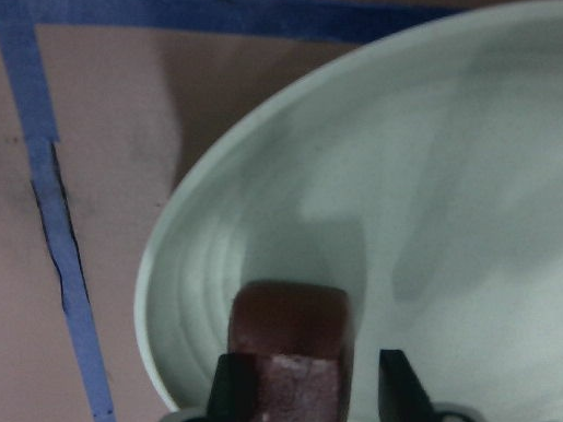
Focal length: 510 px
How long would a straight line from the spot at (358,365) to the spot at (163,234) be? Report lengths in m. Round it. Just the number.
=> 0.10
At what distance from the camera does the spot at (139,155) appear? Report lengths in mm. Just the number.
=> 141
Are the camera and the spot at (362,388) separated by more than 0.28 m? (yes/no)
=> No
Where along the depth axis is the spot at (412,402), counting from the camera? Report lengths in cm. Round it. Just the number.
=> 12
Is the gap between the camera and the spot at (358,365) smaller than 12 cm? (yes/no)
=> No
